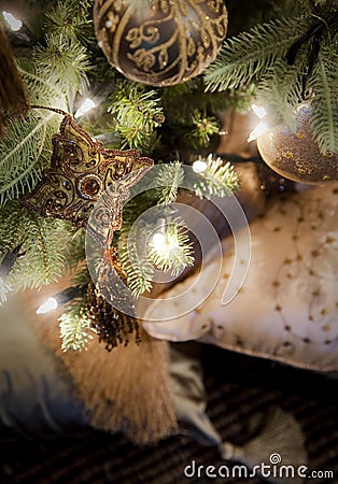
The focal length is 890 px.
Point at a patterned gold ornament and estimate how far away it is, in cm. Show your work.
Pixel: (84, 176)
Endpoints: (22, 201), (150, 158)
Size in pixels = √((150 - 22)² + (201 - 158)²) = 135 px
True size ≈ 10.0 cm
Depth = focal length × true size / size in pixels = 890 × 10.0 / 135 = 65.9 cm
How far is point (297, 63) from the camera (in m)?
0.657
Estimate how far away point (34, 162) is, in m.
0.654
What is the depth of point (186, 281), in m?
0.781
